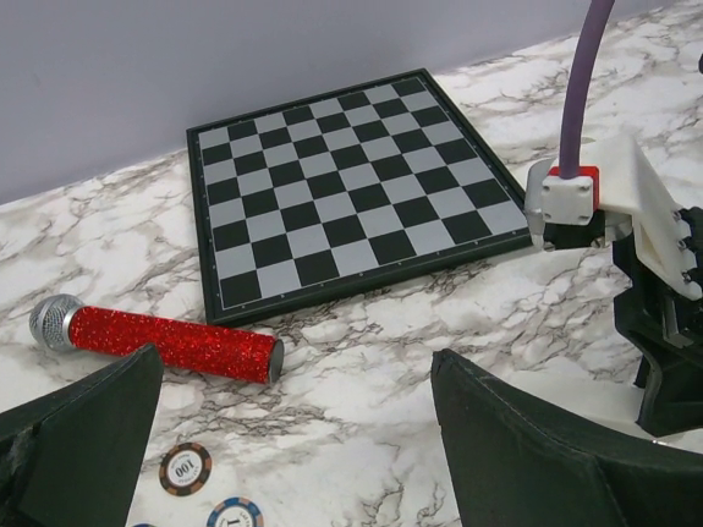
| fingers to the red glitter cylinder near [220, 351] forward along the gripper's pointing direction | 129 mm |
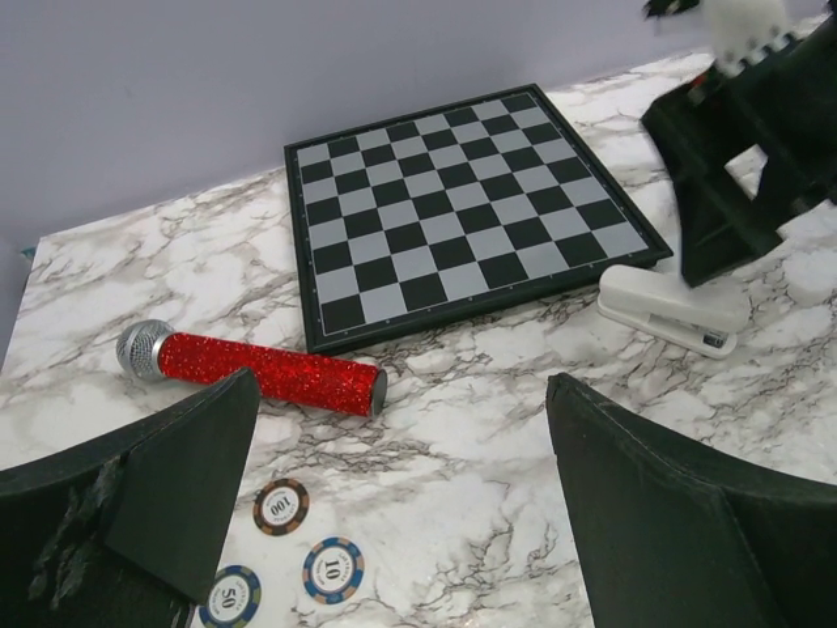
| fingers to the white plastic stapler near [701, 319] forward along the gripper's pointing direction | 152 mm |
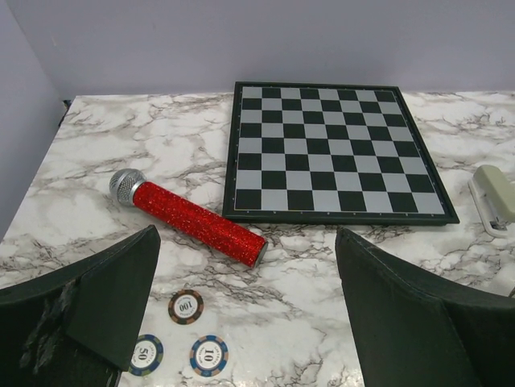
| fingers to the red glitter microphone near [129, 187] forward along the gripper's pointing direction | 193 mm |
